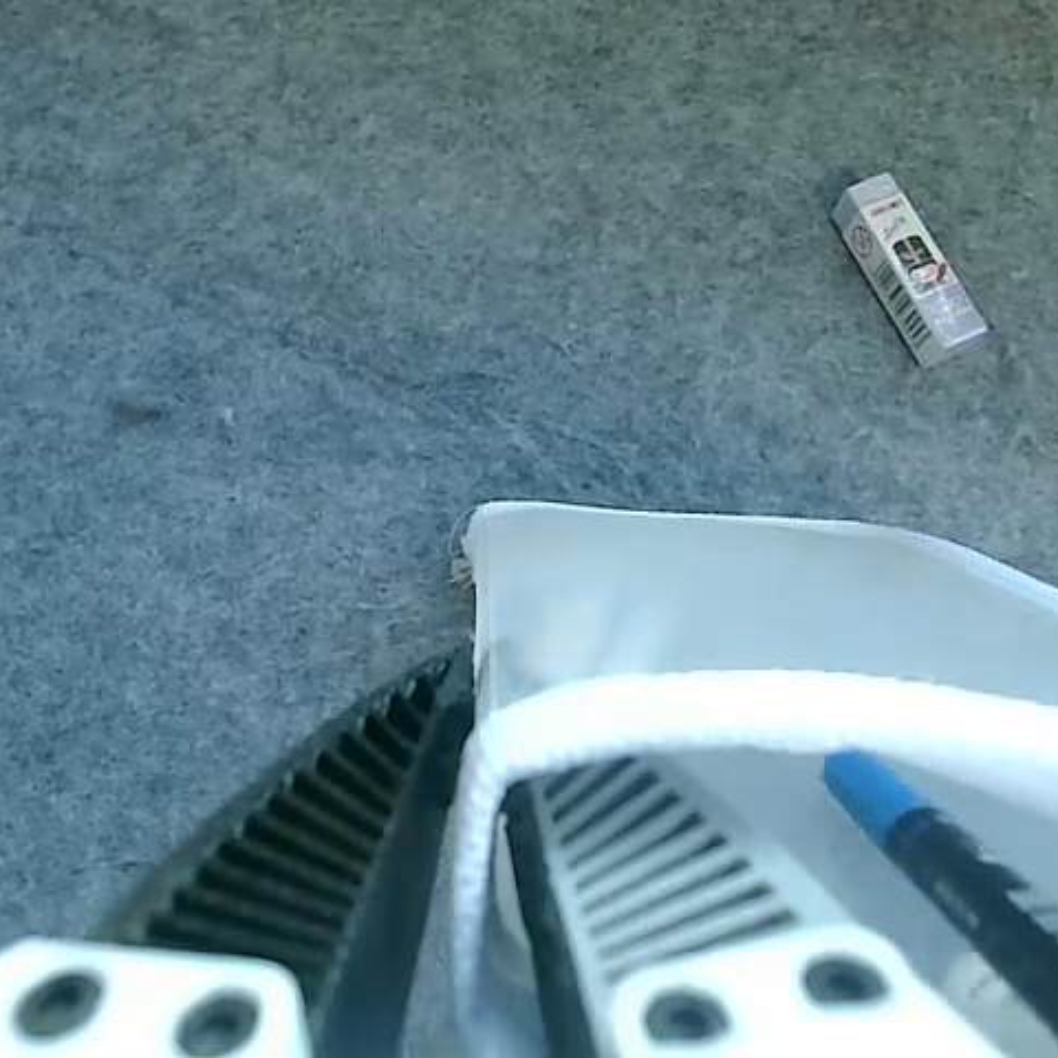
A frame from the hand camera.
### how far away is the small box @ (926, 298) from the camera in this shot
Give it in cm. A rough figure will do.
The small box @ (926, 298) is at a depth of 29 cm.

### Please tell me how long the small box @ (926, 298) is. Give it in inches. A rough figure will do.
Along its longest axis, the small box @ (926, 298) measures 2 in.

